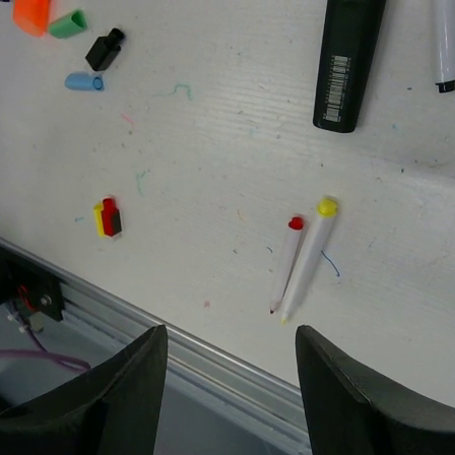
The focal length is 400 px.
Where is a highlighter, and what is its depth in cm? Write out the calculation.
Position in the image: (351, 27)
Edge pixels: (320, 59), (370, 67)
Size in pixels = √((370 - 320)² + (67 - 59)²) = 51 px
True size ≈ 2.5 cm
Distance from the camera = focal length × true size / size in pixels = 400 × 2.5 / 51 = 19.6 cm
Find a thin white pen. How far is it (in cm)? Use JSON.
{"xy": [295, 228], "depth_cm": 26.3}
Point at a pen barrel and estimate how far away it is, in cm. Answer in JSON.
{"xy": [451, 66], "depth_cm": 17.8}
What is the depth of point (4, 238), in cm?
51.1
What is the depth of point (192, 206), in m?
0.312
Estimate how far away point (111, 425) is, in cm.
8.0
